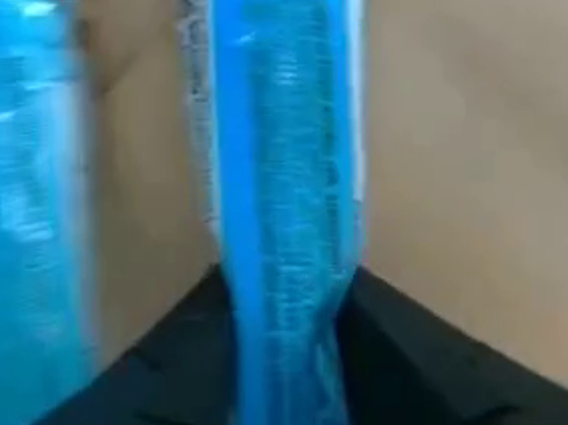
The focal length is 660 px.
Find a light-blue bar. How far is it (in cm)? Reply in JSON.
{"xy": [275, 71], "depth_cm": 8.9}
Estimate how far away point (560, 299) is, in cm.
10.6
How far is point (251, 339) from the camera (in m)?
0.09
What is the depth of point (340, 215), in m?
0.09
